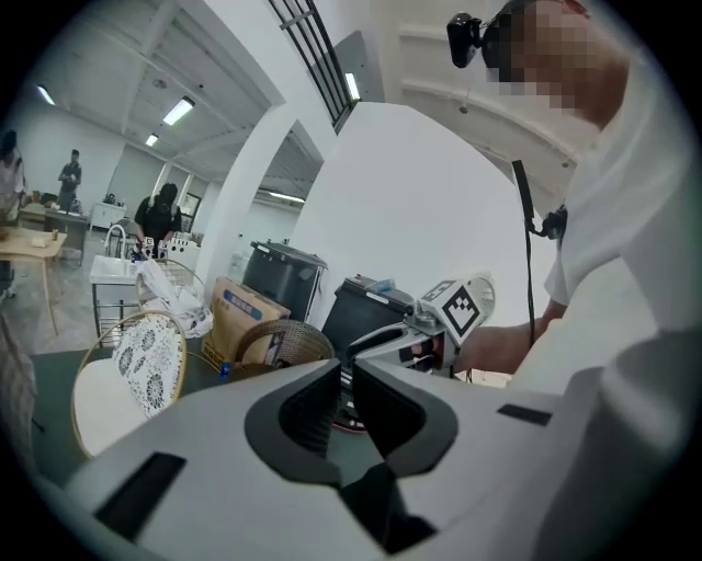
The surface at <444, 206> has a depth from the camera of 162 cm.
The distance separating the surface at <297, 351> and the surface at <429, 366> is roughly 89 cm.
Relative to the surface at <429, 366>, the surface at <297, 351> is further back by 72 cm.
